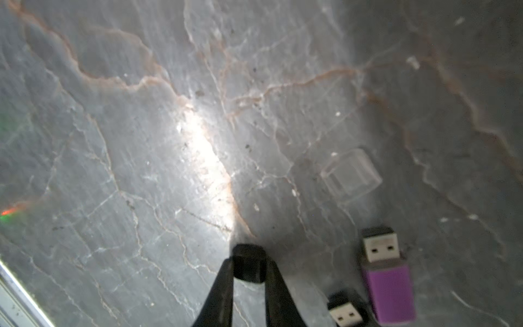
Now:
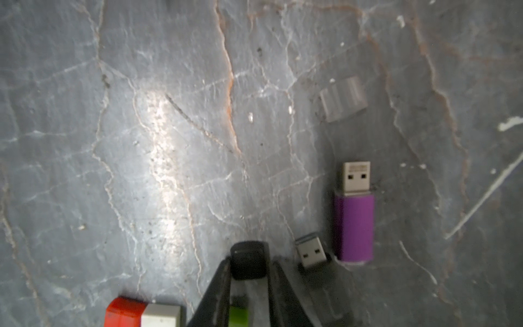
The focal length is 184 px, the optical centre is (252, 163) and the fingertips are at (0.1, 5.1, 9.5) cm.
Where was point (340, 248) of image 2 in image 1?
[376, 312]
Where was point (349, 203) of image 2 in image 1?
[377, 276]
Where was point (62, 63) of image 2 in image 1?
[97, 199]
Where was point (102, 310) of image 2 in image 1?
out of view
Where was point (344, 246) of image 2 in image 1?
[379, 312]
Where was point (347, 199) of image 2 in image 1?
[373, 273]
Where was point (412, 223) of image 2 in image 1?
[466, 274]
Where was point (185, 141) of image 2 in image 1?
[205, 237]
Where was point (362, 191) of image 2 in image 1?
[391, 260]
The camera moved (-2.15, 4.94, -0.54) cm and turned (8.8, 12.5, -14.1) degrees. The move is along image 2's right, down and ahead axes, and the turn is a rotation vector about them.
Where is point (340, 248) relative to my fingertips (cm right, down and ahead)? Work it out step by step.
Match in image 1: (376, 312)
Lens distortion: small
Without the rotation = (376, 312) rotated by (-8.8, -12.5, 14.1) degrees = (295, 370)
Parallax in y = 370 - 248 = 122 px
Pixels from centre = 370 - 163 = 207 px
Depth = (focal length · move down - pixels from centre · move ahead) / parallax = (184 · 4.94 - 207 · (-0.54)) / 122 = (908.96 - (-111.78)) / 122 = 1020.74 / 122 = 8.4 cm
Right of the camera ≈ 4.1 cm
Down from the camera ≈ 3.6 cm
From the fingertips = (right, down, depth) - fingertips = (4.1, 3.6, 8.4) - (0.1, 5.1, 9.5) = (4.0, -1.5, -1.1) cm
If I closed now, would that point be between the fingertips? no
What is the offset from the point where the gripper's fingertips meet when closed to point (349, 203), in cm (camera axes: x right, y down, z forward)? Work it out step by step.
Match in image 1: (377, 276)
Lens distortion: small
Without the rotation = (377, 276) rotated by (-8.8, -12.5, 14.1) degrees = (303, 328)
Parallax in y = 328 - 203 = 125 px
Pixels from centre = 328 - 163 = 165 px
Depth = (focal length · move down - pixels from centre · move ahead) / parallax = (184 · 4.94 - 165 · (-0.54)) / 125 = (908.96 - (-89.1)) / 125 = 998.06 / 125 = 8.0 cm
Right of the camera ≈ 4.3 cm
Down from the camera ≈ 1.6 cm
From the fingertips = (right, down, depth) - fingertips = (4.3, 1.6, 8.0) - (0.1, 5.1, 9.5) = (4.2, -3.5, -1.5) cm
If I closed now, would that point be between the fingertips? no
